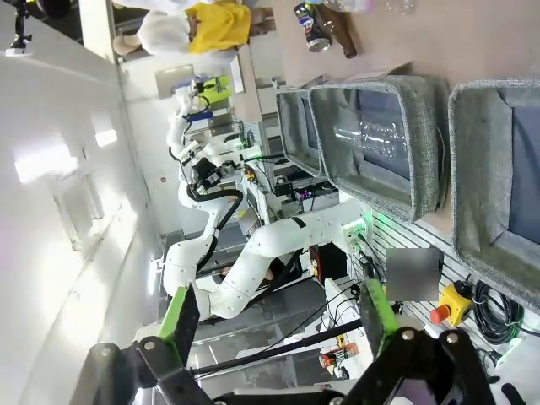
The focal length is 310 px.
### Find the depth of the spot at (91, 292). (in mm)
It's 2446 millimetres away.

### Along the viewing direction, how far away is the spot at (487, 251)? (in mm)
About 334 millimetres from the camera.

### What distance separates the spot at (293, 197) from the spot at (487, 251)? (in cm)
Looks like 223.4 centimetres.

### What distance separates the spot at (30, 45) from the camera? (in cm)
The depth is 203.6 centimetres.

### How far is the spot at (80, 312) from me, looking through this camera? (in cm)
Depth: 214.6 centimetres.

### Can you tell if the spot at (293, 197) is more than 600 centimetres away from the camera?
no

